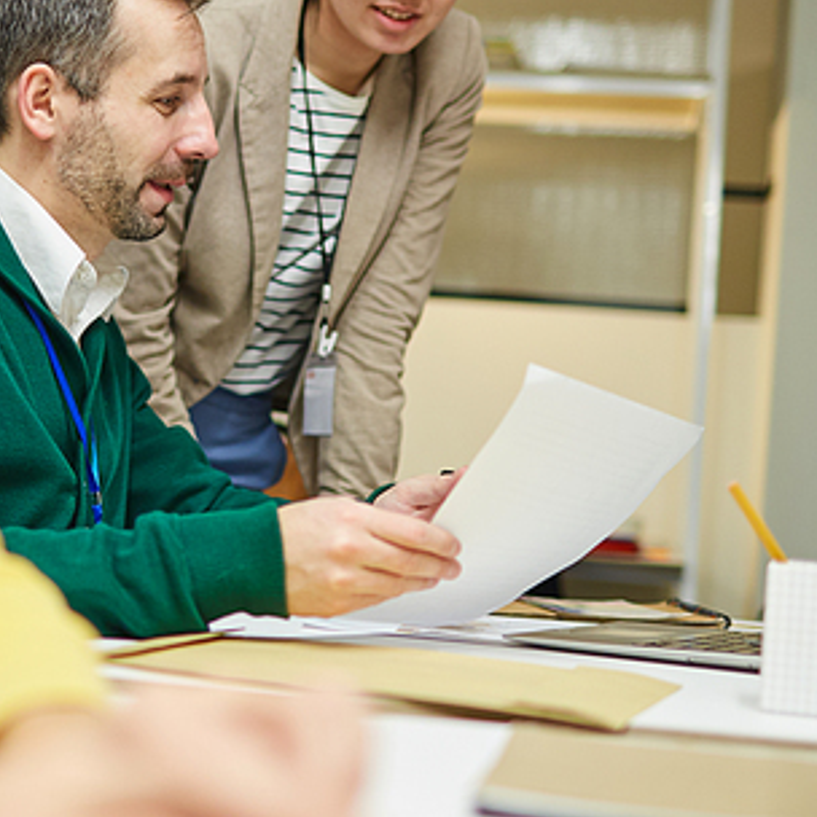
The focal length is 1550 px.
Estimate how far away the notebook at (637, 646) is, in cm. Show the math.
Endpoints: (510, 635), (761, 659)
Actual size ≈ 20.7 cm
Apparent size = √((761 - 510)² + (659 - 635)²) = 252 px
Distance from the camera = focal length · actual size / apparent size = 1550 · 20.7 / 252 = 127.3 cm
